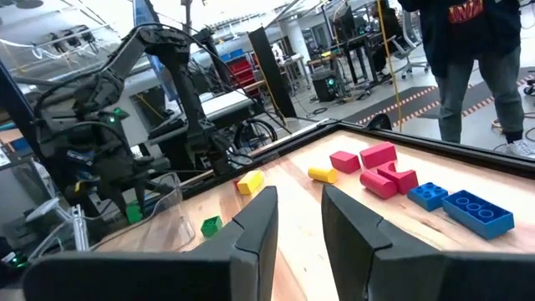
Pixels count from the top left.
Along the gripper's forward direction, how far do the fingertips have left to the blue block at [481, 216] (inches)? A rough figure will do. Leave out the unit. 6
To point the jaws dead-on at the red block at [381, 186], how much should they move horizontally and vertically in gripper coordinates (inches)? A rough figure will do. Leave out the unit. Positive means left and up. [-6, -5]
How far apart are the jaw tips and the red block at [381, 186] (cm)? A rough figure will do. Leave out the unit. 34
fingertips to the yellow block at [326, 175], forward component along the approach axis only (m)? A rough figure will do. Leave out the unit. 0.38
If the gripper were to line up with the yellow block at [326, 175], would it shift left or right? right
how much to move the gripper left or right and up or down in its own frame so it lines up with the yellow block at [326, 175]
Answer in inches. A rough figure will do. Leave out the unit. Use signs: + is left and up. [-4, -7]
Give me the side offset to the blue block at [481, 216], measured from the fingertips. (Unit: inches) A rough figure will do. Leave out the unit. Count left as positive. -9
